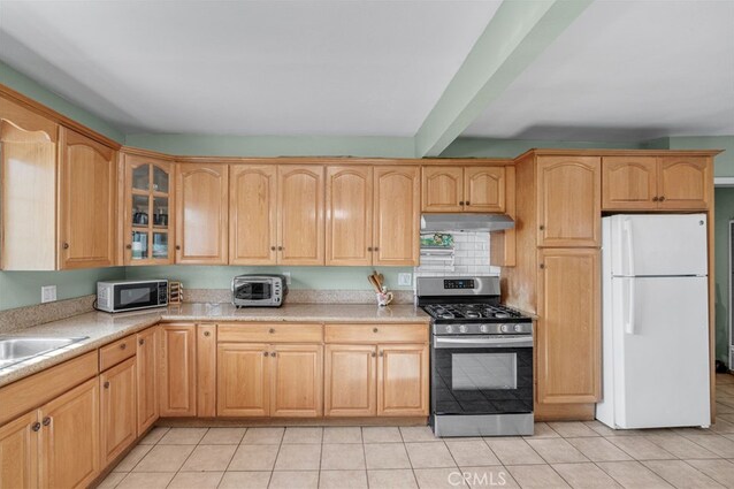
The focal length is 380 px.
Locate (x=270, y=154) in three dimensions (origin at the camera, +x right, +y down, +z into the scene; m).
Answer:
(-0.90, -0.84, 3.57)

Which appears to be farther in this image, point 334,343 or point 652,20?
point 334,343

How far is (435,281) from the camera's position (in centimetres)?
348

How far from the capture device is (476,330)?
283 cm

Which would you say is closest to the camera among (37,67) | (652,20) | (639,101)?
(652,20)

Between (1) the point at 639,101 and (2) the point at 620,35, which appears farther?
(1) the point at 639,101

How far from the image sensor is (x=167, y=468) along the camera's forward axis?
238 centimetres

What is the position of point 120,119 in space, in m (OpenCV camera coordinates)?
(-2.06, -1.05, 3.17)

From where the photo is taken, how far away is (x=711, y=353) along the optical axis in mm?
2931

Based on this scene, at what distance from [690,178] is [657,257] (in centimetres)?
76

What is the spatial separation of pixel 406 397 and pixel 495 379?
2.23 feet

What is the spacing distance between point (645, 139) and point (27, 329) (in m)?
5.23

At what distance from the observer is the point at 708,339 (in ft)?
9.47

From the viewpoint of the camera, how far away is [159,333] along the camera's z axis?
286 centimetres

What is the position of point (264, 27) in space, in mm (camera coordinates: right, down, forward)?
(-511, -1079, 1883)

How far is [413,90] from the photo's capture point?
8.49 feet

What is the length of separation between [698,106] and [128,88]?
4.14 metres

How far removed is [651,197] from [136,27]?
366 centimetres

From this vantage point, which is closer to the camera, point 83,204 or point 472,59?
point 472,59

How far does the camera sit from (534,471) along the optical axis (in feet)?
7.83

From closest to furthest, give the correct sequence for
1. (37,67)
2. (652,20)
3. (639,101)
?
(652,20) → (37,67) → (639,101)

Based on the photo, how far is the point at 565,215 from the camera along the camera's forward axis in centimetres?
298

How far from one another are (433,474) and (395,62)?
2.50m
